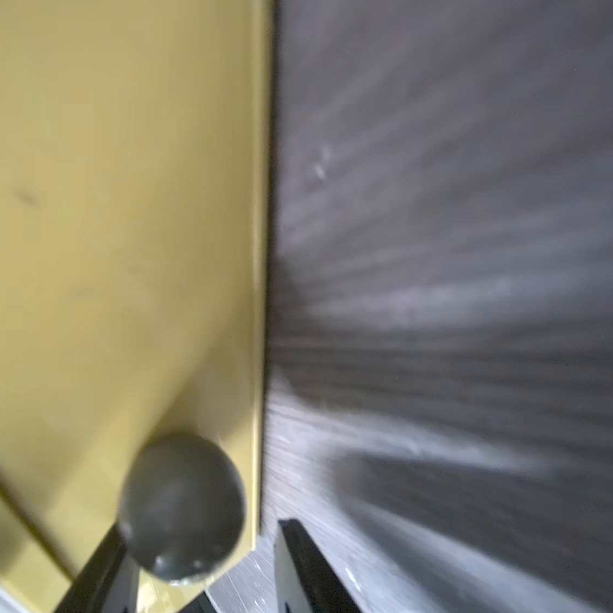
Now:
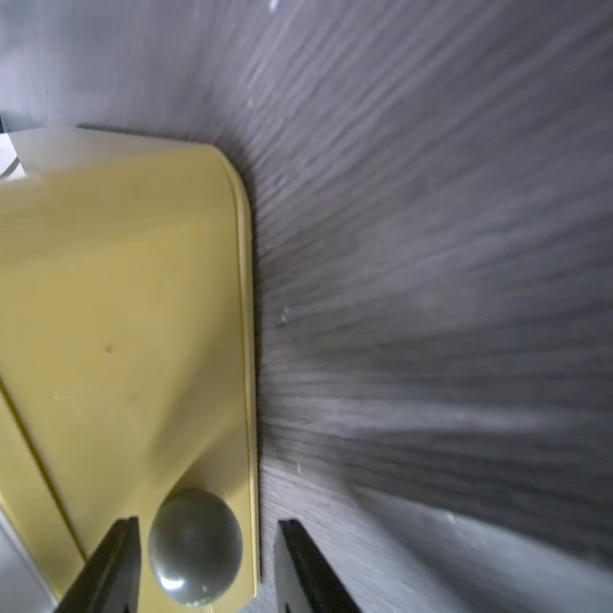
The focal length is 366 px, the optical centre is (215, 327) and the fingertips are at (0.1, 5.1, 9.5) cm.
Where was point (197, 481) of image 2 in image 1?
[185, 423]
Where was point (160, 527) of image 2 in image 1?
[137, 480]
